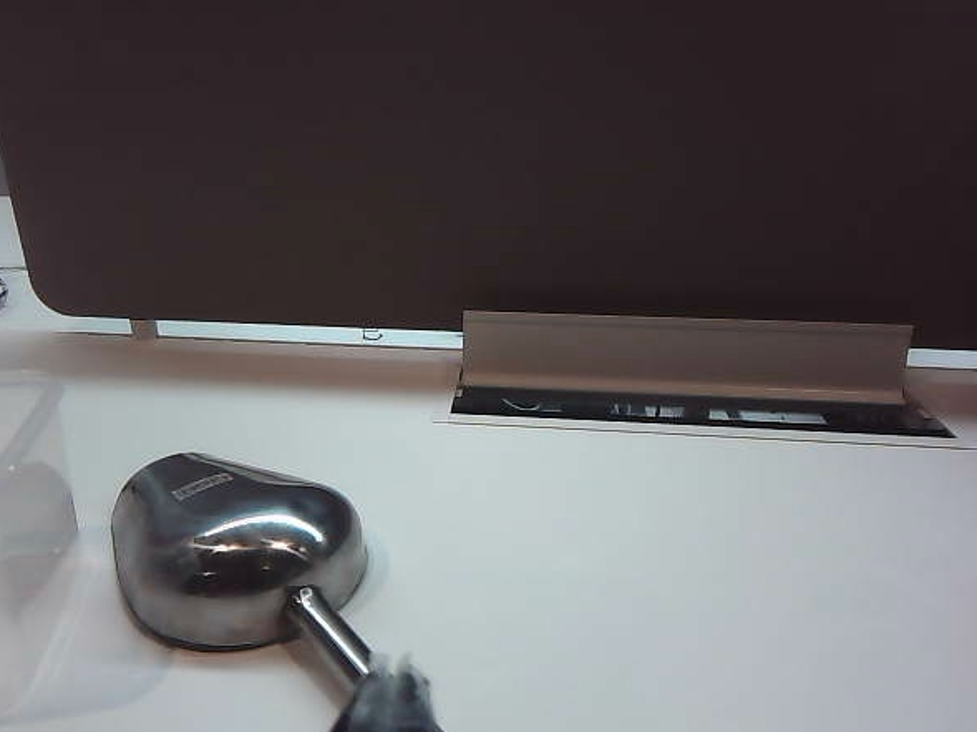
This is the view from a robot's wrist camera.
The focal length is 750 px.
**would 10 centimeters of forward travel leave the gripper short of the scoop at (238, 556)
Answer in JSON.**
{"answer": true}

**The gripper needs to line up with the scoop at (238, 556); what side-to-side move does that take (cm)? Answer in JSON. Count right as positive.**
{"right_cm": -9.6}

